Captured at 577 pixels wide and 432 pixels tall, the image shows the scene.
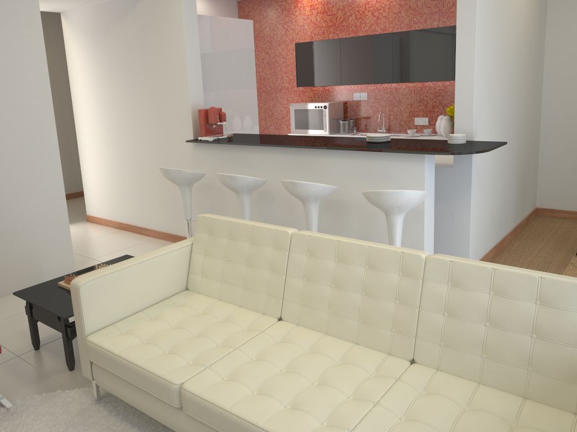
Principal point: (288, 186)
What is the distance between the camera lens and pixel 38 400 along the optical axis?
2876 mm

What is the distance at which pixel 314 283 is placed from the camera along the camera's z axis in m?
2.66

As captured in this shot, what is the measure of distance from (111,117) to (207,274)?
3653 millimetres

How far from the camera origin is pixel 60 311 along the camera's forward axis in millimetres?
3077

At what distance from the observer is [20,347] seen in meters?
3.51

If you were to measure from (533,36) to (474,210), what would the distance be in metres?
2.35

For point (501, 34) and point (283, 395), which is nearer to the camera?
point (283, 395)

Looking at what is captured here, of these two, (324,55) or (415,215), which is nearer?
(415,215)

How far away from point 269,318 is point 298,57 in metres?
5.50

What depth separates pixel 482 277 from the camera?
2147 mm

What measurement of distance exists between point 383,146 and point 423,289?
1870 millimetres

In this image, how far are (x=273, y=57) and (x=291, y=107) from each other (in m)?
1.16

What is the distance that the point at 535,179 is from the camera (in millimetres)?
6055

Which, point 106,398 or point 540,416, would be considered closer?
point 540,416

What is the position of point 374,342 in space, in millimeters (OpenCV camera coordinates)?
(416, 755, 2415)

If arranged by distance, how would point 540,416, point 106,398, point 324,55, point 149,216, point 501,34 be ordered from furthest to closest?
point 324,55 > point 149,216 > point 501,34 > point 106,398 > point 540,416

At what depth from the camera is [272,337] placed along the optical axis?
8.54 feet

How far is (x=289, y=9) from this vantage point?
312 inches

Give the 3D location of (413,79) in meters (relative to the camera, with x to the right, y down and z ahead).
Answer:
(1.64, -1.41, 6.52)

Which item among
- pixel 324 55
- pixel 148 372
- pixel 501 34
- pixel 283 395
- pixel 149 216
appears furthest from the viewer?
pixel 324 55

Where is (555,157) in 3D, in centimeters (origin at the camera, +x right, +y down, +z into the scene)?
(320, -35, 598)

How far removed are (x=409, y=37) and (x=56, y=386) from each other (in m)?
5.52

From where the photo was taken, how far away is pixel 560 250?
497 centimetres
